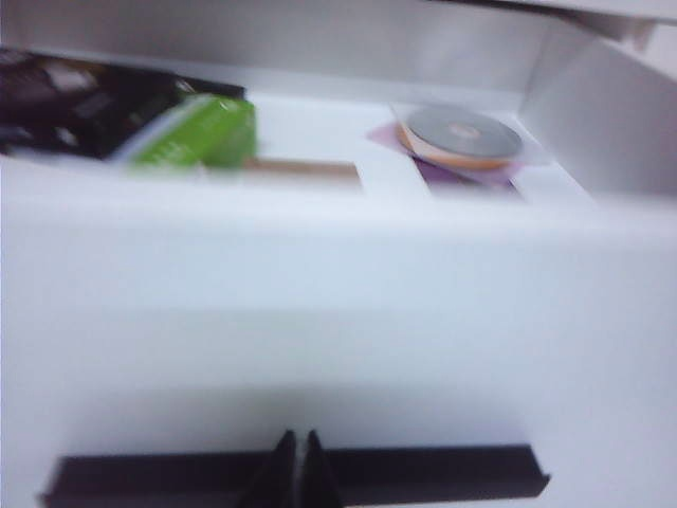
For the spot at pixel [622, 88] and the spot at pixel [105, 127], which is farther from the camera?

spot at pixel [622, 88]

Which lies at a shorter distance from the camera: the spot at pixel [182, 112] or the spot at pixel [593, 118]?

spot at pixel [182, 112]

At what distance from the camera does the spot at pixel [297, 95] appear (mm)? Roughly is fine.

474

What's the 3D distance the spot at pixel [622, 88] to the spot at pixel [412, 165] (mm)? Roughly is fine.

181

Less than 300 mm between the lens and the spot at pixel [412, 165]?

nope

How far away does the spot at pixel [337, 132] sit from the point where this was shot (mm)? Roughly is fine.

454

